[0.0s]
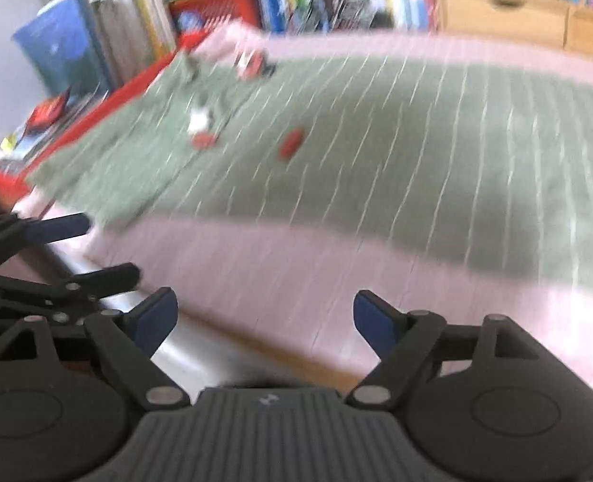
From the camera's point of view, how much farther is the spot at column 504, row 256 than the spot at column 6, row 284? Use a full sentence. Subtracting the depth of the spot at column 6, row 284 from that of the spot at column 504, row 256 gives 3.1 inches.
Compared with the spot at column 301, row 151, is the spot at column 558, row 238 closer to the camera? yes
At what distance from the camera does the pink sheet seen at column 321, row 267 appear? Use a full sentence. The pink sheet seen at column 321, row 267 is at a depth of 10.0 inches.
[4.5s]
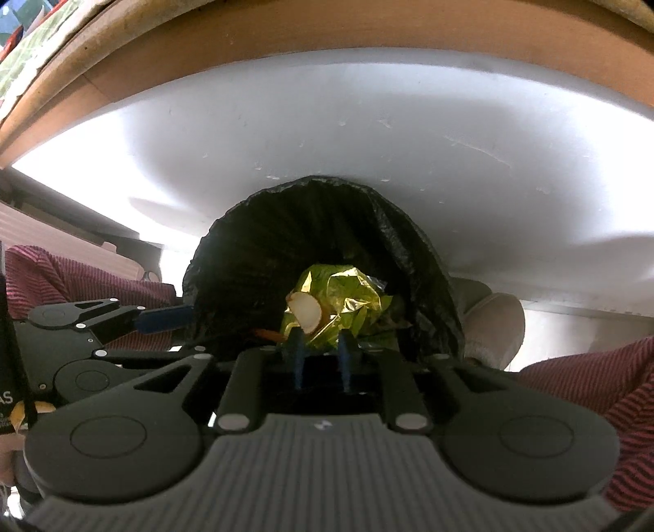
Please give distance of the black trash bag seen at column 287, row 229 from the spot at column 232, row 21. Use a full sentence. The 3D distance between the black trash bag seen at column 287, row 229 and the spot at column 232, row 21 comes to 9.9 inches.
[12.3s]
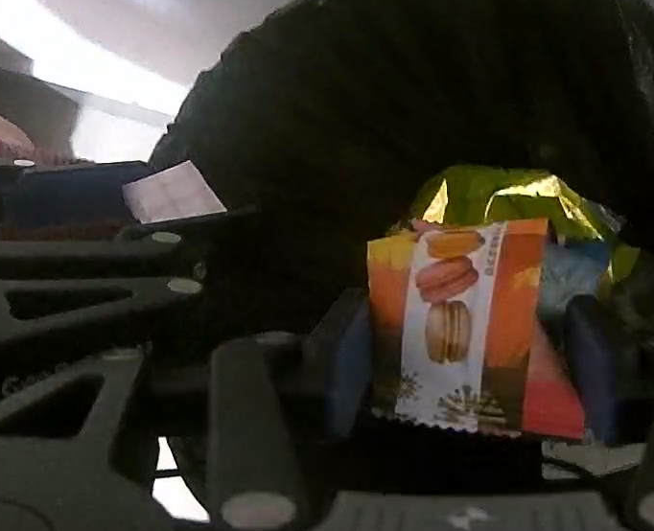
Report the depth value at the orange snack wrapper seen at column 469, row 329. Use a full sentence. The scene depth at the orange snack wrapper seen at column 469, row 329 is 5.2 inches.
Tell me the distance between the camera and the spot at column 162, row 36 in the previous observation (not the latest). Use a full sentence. The spot at column 162, row 36 in the previous observation (not the latest) has a depth from the camera of 3.8 inches.
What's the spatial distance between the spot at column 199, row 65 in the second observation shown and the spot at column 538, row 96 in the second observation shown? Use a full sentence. The spot at column 199, row 65 in the second observation shown and the spot at column 538, row 96 in the second observation shown sit about 7.0 inches from each other.
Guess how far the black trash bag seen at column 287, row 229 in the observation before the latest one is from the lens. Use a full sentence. Along the camera's viewing axis, the black trash bag seen at column 287, row 229 in the observation before the latest one is 13.3 inches out.
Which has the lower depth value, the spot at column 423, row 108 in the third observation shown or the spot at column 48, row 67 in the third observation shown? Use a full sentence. Measured from the camera, the closer of the spot at column 423, row 108 in the third observation shown and the spot at column 48, row 67 in the third observation shown is the spot at column 423, row 108 in the third observation shown.
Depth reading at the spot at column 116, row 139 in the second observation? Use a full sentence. The range from the camera to the spot at column 116, row 139 in the second observation is 9.7 inches.
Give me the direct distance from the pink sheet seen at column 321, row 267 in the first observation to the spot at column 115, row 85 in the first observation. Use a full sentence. A string stretched from the pink sheet seen at column 321, row 267 in the first observation to the spot at column 115, row 85 in the first observation would measure 21.8 inches.
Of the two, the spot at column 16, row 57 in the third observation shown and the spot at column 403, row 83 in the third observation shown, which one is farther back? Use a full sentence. Of the two, the spot at column 16, row 57 in the third observation shown and the spot at column 403, row 83 in the third observation shown, the farther is the spot at column 16, row 57 in the third observation shown.
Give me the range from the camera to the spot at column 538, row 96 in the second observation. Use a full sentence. The distance between the lens and the spot at column 538, row 96 in the second observation is 4.5 inches.
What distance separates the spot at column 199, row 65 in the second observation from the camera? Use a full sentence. Along the camera's viewing axis, the spot at column 199, row 65 in the second observation is 4.9 inches out.
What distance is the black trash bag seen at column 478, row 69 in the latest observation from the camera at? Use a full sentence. The distance from the camera to the black trash bag seen at column 478, row 69 in the latest observation is 12.2 inches.
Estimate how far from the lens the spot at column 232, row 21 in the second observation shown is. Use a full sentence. Relative to the camera, the spot at column 232, row 21 in the second observation shown sits at a depth of 3.7 inches.
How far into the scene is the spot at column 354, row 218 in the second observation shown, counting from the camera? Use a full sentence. The camera sees the spot at column 354, row 218 in the second observation shown at a depth of 11.5 inches.
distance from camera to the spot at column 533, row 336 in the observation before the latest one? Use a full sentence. The estimated depth of the spot at column 533, row 336 in the observation before the latest one from the camera is 20.2 inches.
